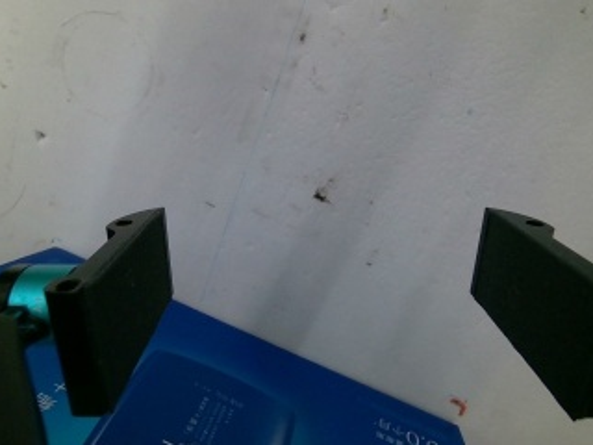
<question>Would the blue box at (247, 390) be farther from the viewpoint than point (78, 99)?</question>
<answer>No.</answer>
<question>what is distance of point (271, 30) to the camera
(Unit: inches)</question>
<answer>7.5</answer>
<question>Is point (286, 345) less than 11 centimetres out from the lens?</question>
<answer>No.</answer>
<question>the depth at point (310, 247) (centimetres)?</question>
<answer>20.9</answer>
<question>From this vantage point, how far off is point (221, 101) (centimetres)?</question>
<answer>20.0</answer>
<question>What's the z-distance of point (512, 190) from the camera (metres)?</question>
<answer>0.193</answer>
